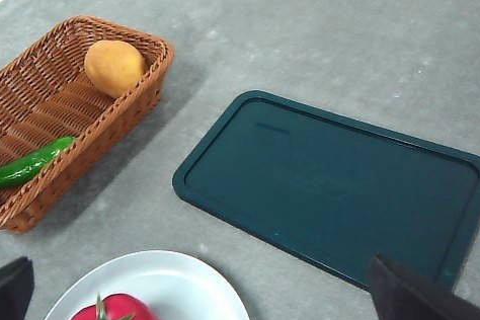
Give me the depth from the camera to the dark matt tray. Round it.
0.42 m
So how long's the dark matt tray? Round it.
0.27 m
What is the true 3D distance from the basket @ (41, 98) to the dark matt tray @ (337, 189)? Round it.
0.38 m
